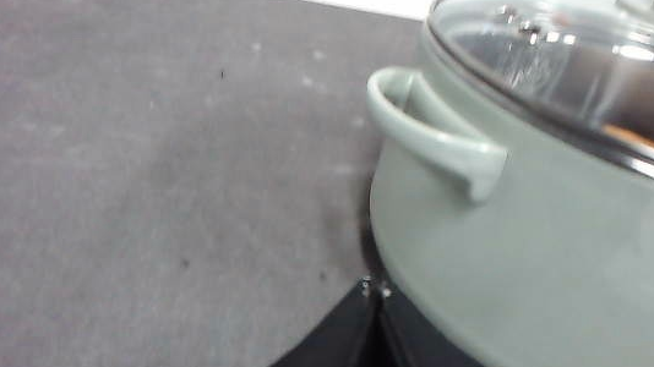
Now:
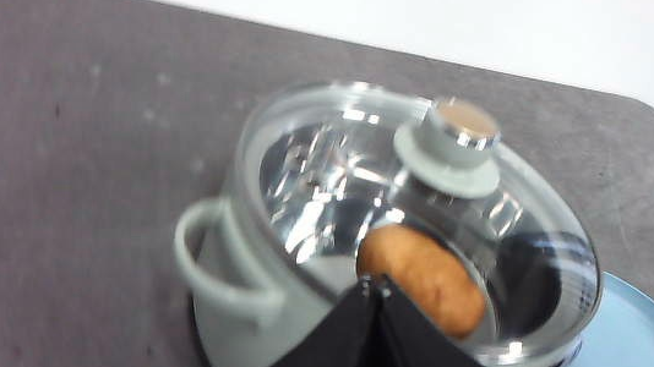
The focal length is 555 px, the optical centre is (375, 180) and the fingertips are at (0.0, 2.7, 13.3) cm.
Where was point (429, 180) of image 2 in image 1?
out of view
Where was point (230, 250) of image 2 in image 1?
[431, 111]
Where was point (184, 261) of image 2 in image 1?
[381, 104]
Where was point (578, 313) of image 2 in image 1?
out of view
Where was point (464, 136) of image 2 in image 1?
out of view
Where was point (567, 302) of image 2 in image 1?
out of view
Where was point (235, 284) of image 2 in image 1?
[446, 131]
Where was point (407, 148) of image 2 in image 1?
[639, 4]
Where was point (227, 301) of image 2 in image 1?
[440, 141]
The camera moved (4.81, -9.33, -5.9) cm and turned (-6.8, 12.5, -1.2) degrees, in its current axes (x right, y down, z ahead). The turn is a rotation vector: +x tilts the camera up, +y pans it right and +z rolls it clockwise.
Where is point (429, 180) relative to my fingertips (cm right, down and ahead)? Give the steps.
In image 1: out of view, so can't triangulate
Depth: about 31.6 cm
Right of the camera = (x - centre x) * depth / focal length = (429 - 375) * 31.6 / 555 = 3.1 cm
Down from the camera = (y - centre y) * depth / focal length = (180 - 180) * 31.6 / 555 = 0.0 cm
Offset = (right, down, depth) - fingertips = (3.1, 0.0, 31.6) - (0.0, 2.7, 13.3) = (3.1, -2.7, 18.3) cm
Is that point where the fingertips would close? no
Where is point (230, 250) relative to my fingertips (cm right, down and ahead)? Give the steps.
In image 1: (431, 111)
Lens distortion: small
Corrected for the turn = (431, 111) rotated by (6.8, -12.5, 1.2) degrees = (311, 42)
Parallax in y = 42 - 250 = -208 px
Pixels from centre = 42 - 180 = -138 px
Depth = (focal length * move down - pixels from centre * move ahead) / parallax = (555 * (-9.33) - (-138) * (-5.9)) / (-208) = (-5178.15 - 814.2) / (-208) = -5992.35 / (-208) = 28.8 cm
Right of the camera = (x - centre x) * depth / focal length = (230 - 375) * 28.8 / 555 = -7.5 cm
Down from the camera = (y - centre y) * depth / focal length = (250 - 180) * 28.8 / 555 = 3.6 cm
Offset = (right, down, depth) - fingertips = (-7.5, 3.6, 28.8) - (0.0, 2.7, 13.3) = (-7.5, 0.9, 15.5) cm
Is that point where the fingertips would close? no
